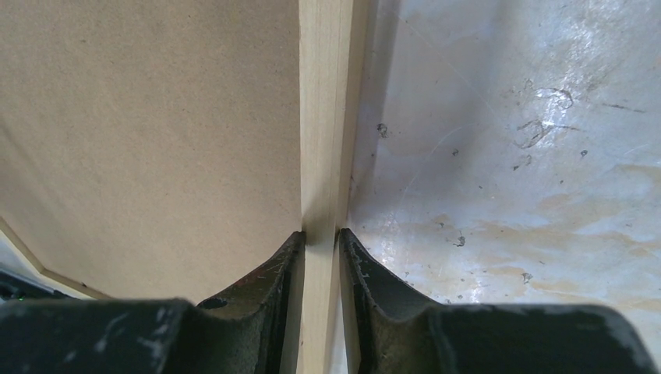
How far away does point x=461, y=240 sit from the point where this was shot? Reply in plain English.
In this image, the depth of point x=461, y=240 is roughly 13.5 cm.
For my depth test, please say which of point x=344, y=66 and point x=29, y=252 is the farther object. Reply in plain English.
Depth comparison of point x=344, y=66 and point x=29, y=252: the farther is point x=29, y=252.
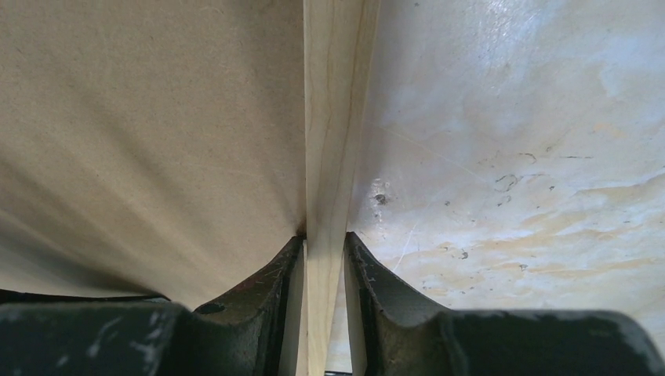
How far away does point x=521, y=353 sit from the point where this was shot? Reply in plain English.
In this image, the depth of point x=521, y=353 is roughly 3.1 cm.
